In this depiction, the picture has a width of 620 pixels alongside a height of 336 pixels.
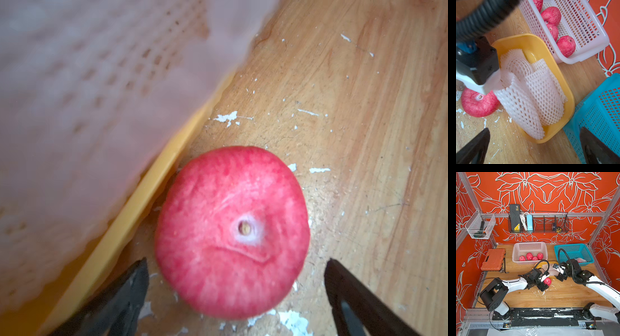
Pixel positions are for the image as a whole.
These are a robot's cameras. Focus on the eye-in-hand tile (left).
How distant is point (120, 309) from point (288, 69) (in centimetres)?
20.0

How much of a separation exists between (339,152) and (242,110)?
9.3 cm

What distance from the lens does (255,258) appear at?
7.4cm

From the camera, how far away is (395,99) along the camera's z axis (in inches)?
7.16

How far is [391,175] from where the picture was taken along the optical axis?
0.16 meters

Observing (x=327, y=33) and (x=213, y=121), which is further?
(x=327, y=33)

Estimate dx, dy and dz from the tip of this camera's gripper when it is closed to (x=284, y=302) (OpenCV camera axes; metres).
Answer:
(0.036, 0.040, 0.034)

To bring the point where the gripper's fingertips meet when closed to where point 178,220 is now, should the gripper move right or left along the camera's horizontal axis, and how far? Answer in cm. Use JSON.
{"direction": "left", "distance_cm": 2.4}

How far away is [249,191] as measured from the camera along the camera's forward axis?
76 mm

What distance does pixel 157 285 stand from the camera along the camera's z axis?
12.6cm

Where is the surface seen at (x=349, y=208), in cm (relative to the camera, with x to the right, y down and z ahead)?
(10.5, 3.1, 15.1)

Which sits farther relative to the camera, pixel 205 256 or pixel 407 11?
pixel 407 11

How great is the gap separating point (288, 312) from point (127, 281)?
0.11 m

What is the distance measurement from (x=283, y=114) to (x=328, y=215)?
8.8 centimetres

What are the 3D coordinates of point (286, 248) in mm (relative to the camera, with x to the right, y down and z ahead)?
(25, 30, 74)

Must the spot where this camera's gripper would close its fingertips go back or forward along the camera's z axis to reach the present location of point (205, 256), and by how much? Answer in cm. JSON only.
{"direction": "back", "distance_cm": 2.6}

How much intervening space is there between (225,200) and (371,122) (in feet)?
0.59

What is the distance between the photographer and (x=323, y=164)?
15.7 centimetres

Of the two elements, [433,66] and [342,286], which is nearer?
[342,286]

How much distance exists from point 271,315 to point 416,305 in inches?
4.67

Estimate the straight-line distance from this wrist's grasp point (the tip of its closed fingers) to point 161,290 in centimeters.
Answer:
6.0

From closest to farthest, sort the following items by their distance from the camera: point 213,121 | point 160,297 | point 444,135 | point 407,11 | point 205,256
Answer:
point 205,256 < point 160,297 < point 213,121 < point 444,135 < point 407,11

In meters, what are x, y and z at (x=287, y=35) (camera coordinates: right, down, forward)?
(0.065, -0.127, 0.184)

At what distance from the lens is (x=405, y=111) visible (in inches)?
7.07

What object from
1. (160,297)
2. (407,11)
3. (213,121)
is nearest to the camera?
(160,297)

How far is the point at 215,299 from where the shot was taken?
68 millimetres

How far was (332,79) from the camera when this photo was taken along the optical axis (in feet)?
0.58
